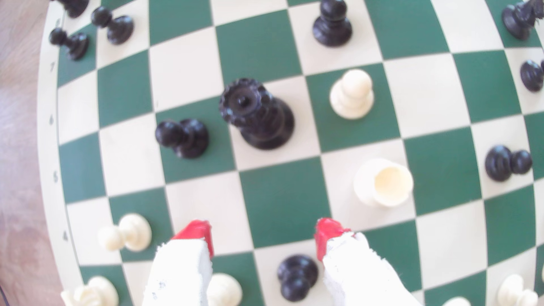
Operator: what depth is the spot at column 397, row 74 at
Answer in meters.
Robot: 0.151 metres
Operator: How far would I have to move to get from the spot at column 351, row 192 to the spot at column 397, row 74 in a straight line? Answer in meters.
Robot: 0.059 metres
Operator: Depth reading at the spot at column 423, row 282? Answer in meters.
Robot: 0.144 metres
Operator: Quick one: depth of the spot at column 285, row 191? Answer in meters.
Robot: 0.153 metres
